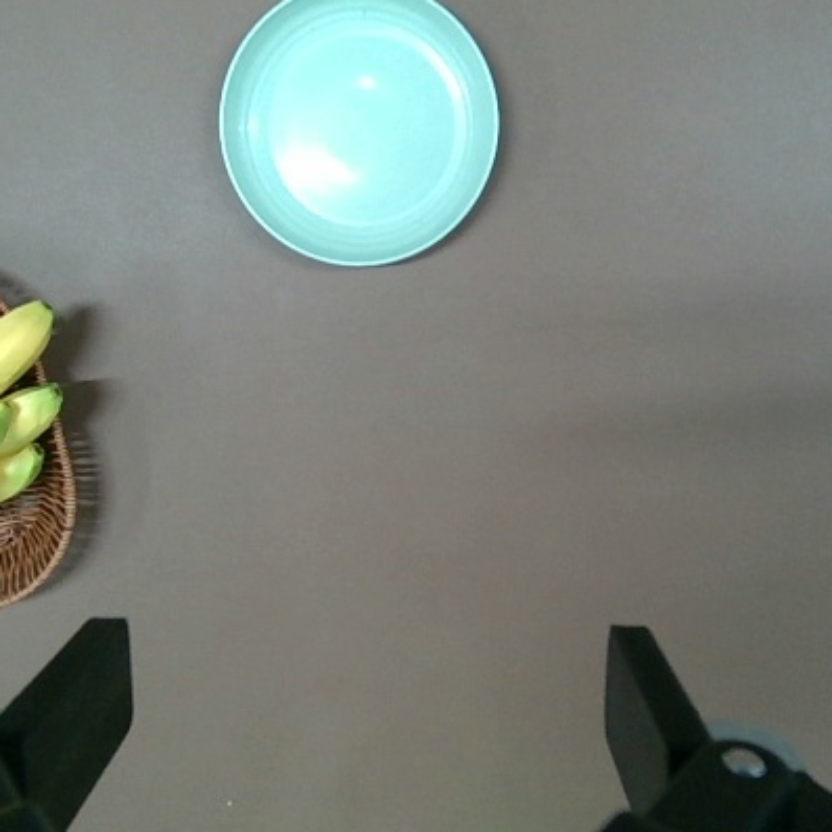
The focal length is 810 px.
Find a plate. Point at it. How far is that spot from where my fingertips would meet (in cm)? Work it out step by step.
Where the fingertips would meet: pixel (369, 672), depth ≈ 16.4 cm
Plate: pixel (360, 122), depth ≈ 59.0 cm
Forward = object depth − fingertip depth = 59.0 − 16.4 = 42.6 cm
Right of the fingertips ≈ -3.3 cm
Down from the fingertips ≈ -24.0 cm
Total distance = √(forward² + right² + down²) = √(42.6² + (-3.3)² + (-24.0)²) = 49.0 cm
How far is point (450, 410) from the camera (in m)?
0.63
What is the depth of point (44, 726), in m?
0.12
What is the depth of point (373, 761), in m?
0.68
